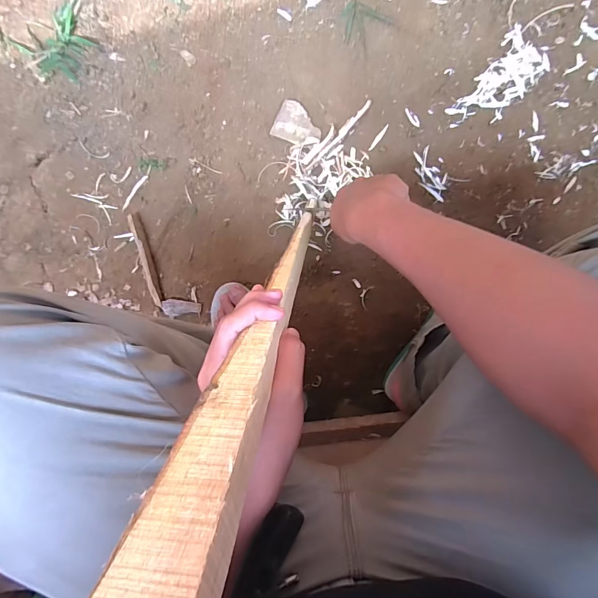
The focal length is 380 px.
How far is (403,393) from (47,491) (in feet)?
1.554

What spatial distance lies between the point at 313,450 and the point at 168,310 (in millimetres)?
350

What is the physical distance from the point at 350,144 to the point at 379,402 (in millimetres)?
434

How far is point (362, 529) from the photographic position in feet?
1.086

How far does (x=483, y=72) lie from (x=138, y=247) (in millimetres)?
628

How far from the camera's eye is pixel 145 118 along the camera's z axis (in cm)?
66.9

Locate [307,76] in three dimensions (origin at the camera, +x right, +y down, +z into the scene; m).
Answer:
(0.013, -0.351, 0.605)

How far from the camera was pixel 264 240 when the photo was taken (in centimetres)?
64.7

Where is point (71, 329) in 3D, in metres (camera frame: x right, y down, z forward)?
(-0.164, 0.022, 0.273)

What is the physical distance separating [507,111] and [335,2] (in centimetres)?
31.7

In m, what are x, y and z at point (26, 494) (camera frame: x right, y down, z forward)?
(-0.179, 0.128, 0.247)

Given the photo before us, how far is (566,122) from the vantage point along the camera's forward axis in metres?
0.554

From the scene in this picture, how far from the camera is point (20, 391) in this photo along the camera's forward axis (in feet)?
0.784

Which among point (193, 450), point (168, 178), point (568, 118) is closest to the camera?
point (193, 450)

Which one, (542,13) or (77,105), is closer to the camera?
(542,13)

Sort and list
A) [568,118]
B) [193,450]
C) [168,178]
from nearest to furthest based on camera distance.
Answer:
[193,450] < [568,118] < [168,178]

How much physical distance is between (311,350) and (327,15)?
21.17 inches

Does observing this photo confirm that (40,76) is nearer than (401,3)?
No

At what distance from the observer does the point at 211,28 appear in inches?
25.32

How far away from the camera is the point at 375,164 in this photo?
0.593 m

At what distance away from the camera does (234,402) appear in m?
0.226

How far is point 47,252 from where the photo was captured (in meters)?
0.712

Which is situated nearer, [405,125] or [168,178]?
[405,125]
